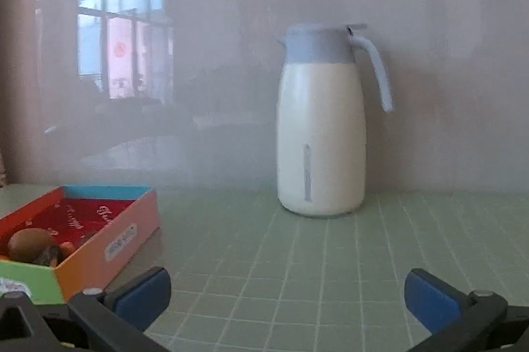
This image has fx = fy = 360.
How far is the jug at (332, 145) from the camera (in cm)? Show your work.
Real span ≈ 25.8 cm
Edge pixels: (327, 215), (341, 26)
Apparent span = √((341 - 327)² + (215 - 26)²) = 190 px
Distance from the camera = focal length × real span / apparent span = 360 × 25.8 / 190 = 48.9 cm
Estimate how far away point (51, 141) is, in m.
0.69
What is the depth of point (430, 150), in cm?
56.9
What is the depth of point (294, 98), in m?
0.47
